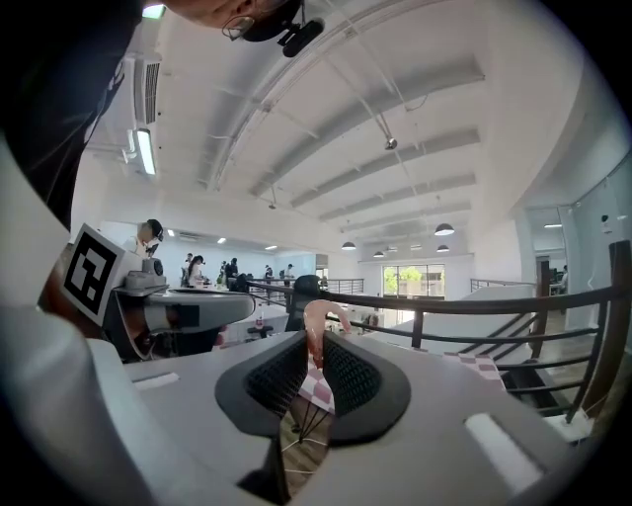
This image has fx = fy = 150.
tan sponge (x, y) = tan sponge not visible
pixel of the shrimp = x=318, y=325
